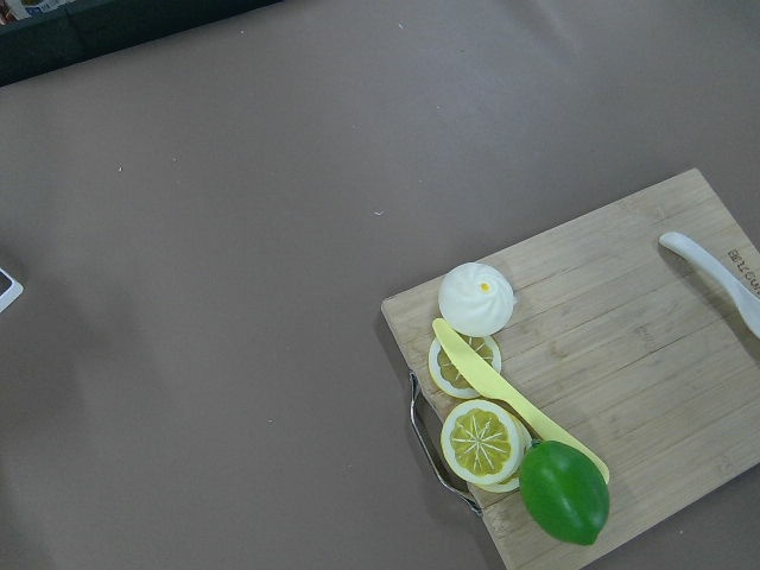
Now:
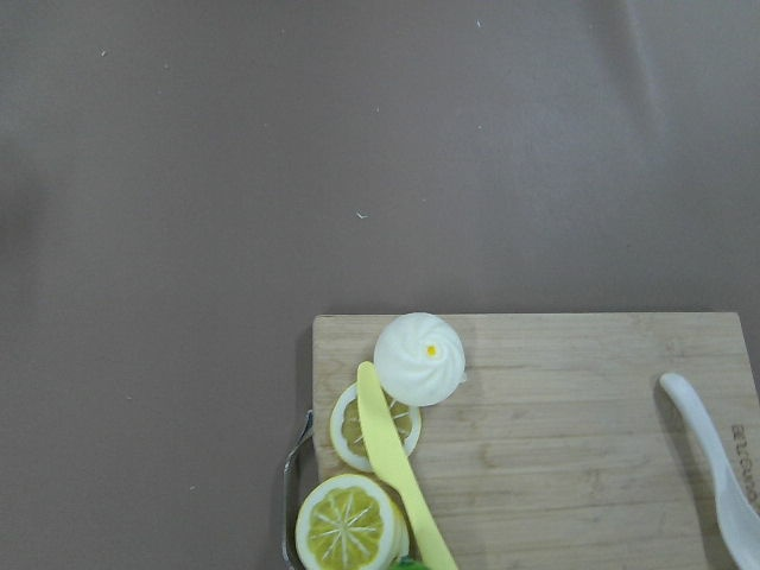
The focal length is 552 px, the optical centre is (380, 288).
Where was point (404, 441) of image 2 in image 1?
[491, 364]
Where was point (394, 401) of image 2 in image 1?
[471, 338]
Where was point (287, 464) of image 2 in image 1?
[412, 418]
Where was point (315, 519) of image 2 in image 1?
[455, 443]
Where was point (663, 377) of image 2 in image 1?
[661, 238]
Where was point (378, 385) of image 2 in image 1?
[453, 331]
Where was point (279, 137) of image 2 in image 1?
[289, 179]
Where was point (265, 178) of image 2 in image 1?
[294, 215]
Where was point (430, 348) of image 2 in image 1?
[483, 285]
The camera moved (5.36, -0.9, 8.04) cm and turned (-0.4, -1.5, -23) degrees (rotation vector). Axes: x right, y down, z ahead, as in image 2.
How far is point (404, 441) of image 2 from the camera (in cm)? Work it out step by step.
Match in image 1: (491, 364)
Lens distortion: small
With the camera's turn undone = (491, 364) rotated by (0.4, 1.5, 23) degrees = (468, 401)
Shift in x = 468 - 404 = 64 px
Pixels from centre = 468 - 380 = 88 px
Depth = (focal length * move right - pixels from centre * move ahead) / shift = (552 * 5.36 - 88 * 8.04) / 64 = (2958.72 - 707.52) / 64 = 2251.2 / 64 = 35.2 cm
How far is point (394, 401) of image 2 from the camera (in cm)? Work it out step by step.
Match in image 1: (471, 338)
Lens distortion: small
With the camera's turn undone = (471, 338) rotated by (0.4, 1.5, 23) degrees = (459, 369)
Shift in x = 459 - 394 = 65 px
Pixels from centre = 459 - 380 = 79 px
Depth = (focal length * move right - pixels from centre * move ahead) / shift = (552 * 5.36 - 79 * 8.04) / 65 = (2958.72 - 635.16) / 65 = 2323.56 / 65 = 35.7 cm
